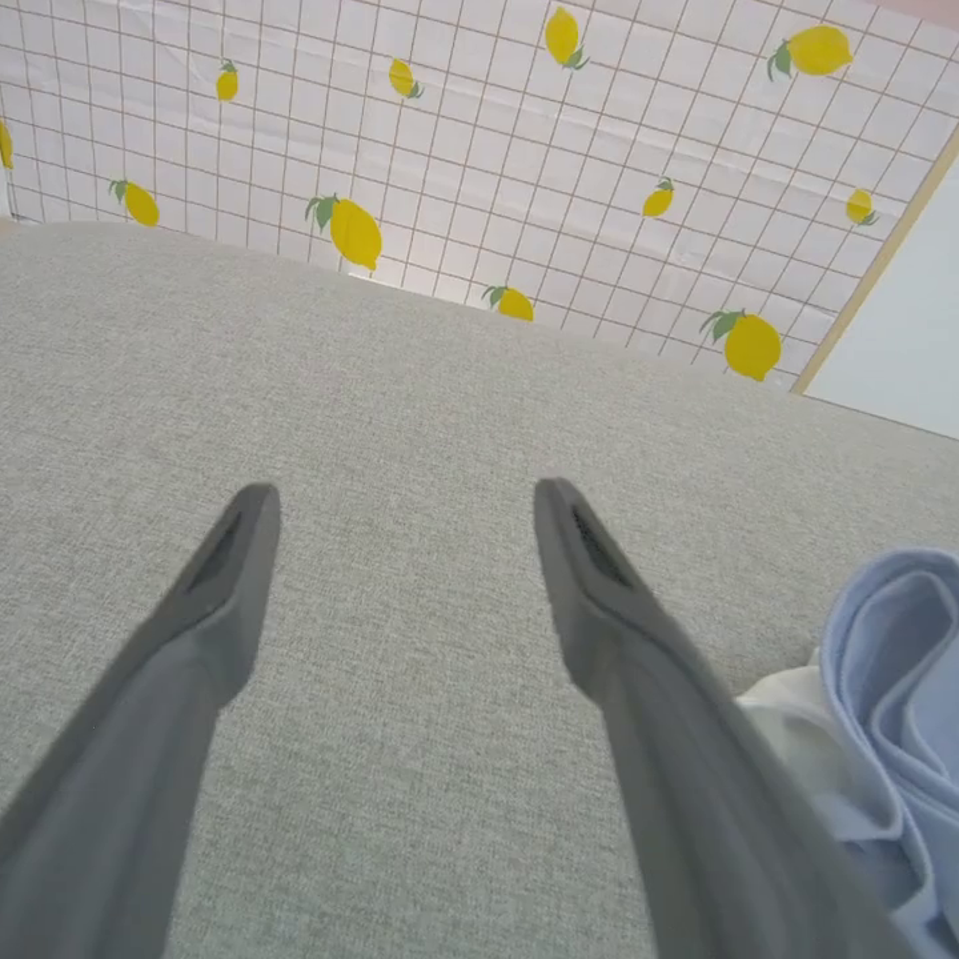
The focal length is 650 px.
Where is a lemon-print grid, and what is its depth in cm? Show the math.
Pixel: (466, 147)
Opposite edges: (11, 193), (915, 193)
Apparent span = 915 − 11 = 904 px
Physical span ≈ 128.3 cm
Distance from the camera = focal length × physical span / apparent span = 650 × 128.3 / 904 = 92.3 cm
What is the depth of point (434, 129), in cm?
84.5
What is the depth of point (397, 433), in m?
0.303
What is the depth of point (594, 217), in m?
0.867
